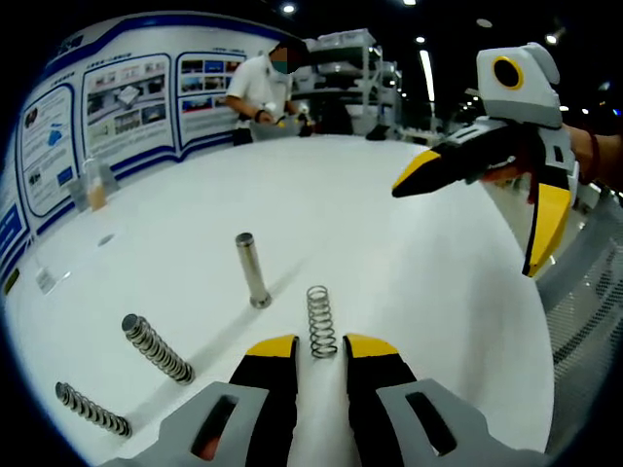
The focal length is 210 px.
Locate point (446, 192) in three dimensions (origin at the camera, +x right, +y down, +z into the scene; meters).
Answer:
(0.278, -0.099, 0.372)

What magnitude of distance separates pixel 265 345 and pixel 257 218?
204 mm

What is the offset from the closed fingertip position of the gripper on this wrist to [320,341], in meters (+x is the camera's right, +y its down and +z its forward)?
(-0.001, 0.007, 0.004)

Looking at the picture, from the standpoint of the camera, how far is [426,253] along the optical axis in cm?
19.7

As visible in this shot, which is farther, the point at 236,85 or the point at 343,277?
the point at 236,85

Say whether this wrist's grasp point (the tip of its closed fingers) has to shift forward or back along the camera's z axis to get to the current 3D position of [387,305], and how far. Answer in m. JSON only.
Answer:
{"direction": "forward", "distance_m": 0.029}

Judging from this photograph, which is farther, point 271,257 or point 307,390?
point 271,257

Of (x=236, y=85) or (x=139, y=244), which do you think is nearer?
(x=139, y=244)

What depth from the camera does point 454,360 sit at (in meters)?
0.097

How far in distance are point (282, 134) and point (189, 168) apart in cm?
86.8

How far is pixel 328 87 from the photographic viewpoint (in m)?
1.801

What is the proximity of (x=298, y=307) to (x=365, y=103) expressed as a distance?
219.1 cm

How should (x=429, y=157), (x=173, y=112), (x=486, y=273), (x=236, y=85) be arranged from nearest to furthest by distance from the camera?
(x=429, y=157), (x=486, y=273), (x=236, y=85), (x=173, y=112)

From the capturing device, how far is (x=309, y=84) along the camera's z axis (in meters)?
1.979

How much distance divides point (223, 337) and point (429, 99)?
569.5cm

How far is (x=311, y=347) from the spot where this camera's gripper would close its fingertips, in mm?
13

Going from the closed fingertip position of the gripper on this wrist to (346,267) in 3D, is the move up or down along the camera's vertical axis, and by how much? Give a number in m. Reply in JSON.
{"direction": "up", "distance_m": 0.033}

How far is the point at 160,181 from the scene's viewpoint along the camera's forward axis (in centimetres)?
53.1

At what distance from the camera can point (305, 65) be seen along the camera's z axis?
215.3cm

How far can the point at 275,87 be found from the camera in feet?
3.755

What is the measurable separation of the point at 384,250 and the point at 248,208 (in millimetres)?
202

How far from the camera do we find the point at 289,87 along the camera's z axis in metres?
1.248

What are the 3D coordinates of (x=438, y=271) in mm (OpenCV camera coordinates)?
(117, 32, 172)

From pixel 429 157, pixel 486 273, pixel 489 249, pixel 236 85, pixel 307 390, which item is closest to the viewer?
pixel 307 390

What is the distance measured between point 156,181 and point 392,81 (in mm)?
3493

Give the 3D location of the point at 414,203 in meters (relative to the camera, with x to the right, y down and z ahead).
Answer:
(0.160, -0.057, 0.310)

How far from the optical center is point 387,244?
0.696 ft
